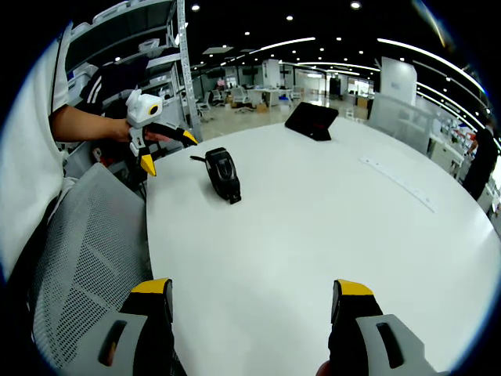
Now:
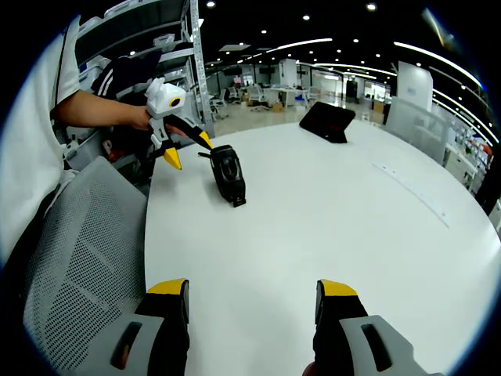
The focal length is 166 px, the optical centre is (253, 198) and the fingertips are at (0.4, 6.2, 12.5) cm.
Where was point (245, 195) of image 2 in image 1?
[240, 192]
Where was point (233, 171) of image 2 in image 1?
[229, 171]
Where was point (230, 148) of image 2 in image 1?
[224, 150]
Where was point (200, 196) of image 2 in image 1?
[197, 196]
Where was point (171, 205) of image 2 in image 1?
[168, 207]
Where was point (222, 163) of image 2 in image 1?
[218, 164]
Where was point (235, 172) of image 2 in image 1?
[230, 172]
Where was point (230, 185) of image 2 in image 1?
[226, 184]
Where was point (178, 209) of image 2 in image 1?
[175, 210]
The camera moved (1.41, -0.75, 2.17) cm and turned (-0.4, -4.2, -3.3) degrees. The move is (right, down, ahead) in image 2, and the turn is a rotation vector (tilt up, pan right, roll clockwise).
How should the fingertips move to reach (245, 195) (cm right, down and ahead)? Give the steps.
Match in image 1: (240, 192)
Lens distortion: small
Without the rotation = (240, 192) rotated by (0.4, 4.2, 3.3) degrees = (253, 190)
Disparity in x = 253 - 245 = 8 px, too small to triangulate
Estimated depth: about 30.4 cm
Right of the camera = (x - centre x) * depth / focal length = (245 - 253) * 30.4 / 166 = -1.5 cm
Down from the camera = (y - centre y) * depth / focal length = (195 - 198) * 30.4 / 166 = -0.5 cm
Offset = (right, down, depth) - fingertips = (-1.5, -0.5, 30.4) - (0.4, 6.2, 12.5) = (-1.9, -6.7, 17.9) cm
Between the fingers? no
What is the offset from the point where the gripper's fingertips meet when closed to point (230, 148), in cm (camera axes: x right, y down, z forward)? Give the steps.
Match in image 1: (224, 150)
Lens distortion: small
Without the rotation = (224, 150) rotated by (0.4, 4.2, 3.3) degrees = (239, 148)
Disparity in x = 239 - 230 = 9 px, too small to triangulate
Estimated depth: about 28.6 cm
Right of the camera: about -4.1 cm
Down from the camera: about -9.0 cm
Offset = (right, down, depth) - fingertips = (-4.1, -9.0, 28.6) - (0.4, 6.2, 12.5) = (-4.5, -15.2, 16.1) cm
Between the fingers? no
